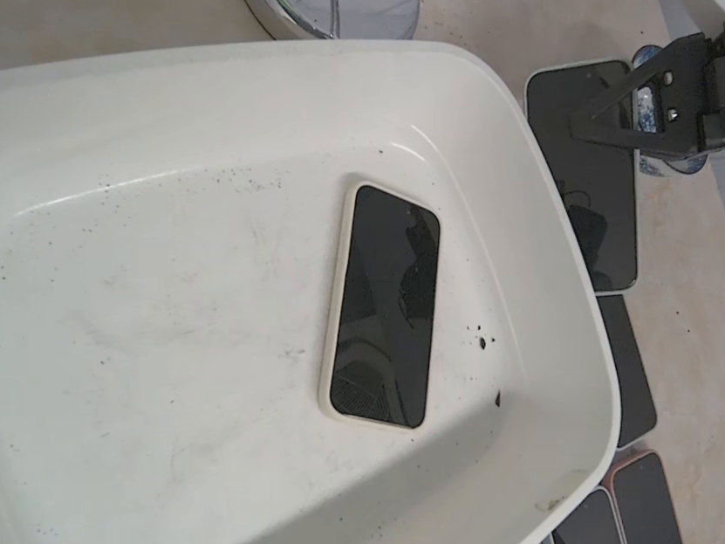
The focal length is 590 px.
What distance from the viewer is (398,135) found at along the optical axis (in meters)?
0.42

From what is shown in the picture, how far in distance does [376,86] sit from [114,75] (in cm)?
16.9

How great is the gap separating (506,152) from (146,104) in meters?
0.23

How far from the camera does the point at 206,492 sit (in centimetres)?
30.6

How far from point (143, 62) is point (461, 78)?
20.5 cm

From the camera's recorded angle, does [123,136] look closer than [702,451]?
Yes

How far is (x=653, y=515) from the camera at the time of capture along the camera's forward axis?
1.569 feet

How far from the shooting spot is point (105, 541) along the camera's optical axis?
0.28 metres

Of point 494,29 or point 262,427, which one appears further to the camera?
point 494,29

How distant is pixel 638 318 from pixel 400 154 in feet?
0.92

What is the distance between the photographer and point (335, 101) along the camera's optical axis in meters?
0.37

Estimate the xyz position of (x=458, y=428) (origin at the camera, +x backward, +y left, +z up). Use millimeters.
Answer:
(-401, -67, -102)

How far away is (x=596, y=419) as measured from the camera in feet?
1.22

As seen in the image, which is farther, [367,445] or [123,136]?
[367,445]

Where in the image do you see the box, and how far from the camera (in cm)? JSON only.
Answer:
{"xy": [153, 340], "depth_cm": 31.1}

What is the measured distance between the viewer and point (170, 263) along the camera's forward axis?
0.33 meters

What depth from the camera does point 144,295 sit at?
1.028 ft

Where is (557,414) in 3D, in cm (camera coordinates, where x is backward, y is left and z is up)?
(-39.6, -13.4, -9.2)
